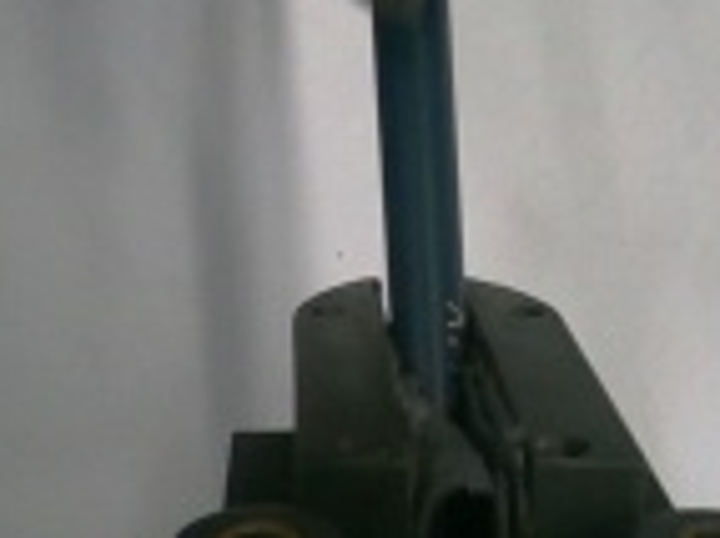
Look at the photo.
> Estimate the distance between the camera and point (360, 98). In centimetres, please. Just the number.
17.1
> From the camera's point of view, is point (490, 485) more than 16 centimetres away? (yes/no)
No
> Where along the depth axis is point (571, 495), counting from the camera? In centimetres, please. Just the number.
7.6
> What's the depth of point (22, 253) in this frame? In centimetres, please. Just the number.
16.0
> what is distance between point (344, 505) and point (571, 495)
In centimetres, please. Just the number.
1.6
